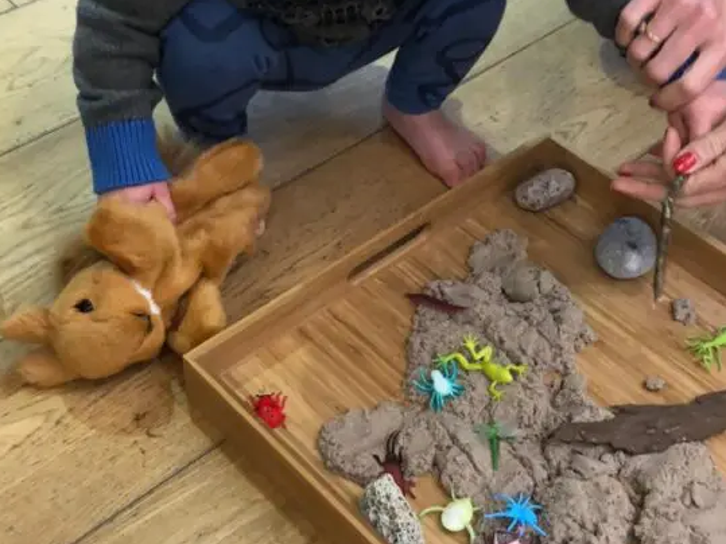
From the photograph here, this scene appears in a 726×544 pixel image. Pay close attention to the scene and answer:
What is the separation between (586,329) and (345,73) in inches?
14.7

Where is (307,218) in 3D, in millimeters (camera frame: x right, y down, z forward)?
(-59, -57, 1126)

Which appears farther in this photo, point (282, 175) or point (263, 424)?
point (282, 175)

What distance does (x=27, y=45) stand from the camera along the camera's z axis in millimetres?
1303

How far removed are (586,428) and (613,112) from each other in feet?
1.60

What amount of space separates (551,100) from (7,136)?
631mm

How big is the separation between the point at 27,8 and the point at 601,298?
82 cm

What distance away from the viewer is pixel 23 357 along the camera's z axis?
0.98 meters

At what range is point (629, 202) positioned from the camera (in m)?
1.06

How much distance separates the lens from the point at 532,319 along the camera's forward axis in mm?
992

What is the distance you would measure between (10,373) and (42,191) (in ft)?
0.79

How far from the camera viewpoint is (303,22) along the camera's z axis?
100 centimetres

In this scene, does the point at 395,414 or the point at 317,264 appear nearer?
the point at 395,414

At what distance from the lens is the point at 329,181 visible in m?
1.16

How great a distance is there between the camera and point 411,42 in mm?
1097

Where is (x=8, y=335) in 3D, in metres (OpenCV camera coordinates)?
(-0.31, 0.06, 0.93)

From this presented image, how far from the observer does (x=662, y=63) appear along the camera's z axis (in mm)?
936

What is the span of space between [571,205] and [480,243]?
4.7 inches

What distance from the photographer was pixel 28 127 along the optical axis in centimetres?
121

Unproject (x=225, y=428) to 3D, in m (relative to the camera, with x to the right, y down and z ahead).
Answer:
(-0.12, 0.14, 0.93)
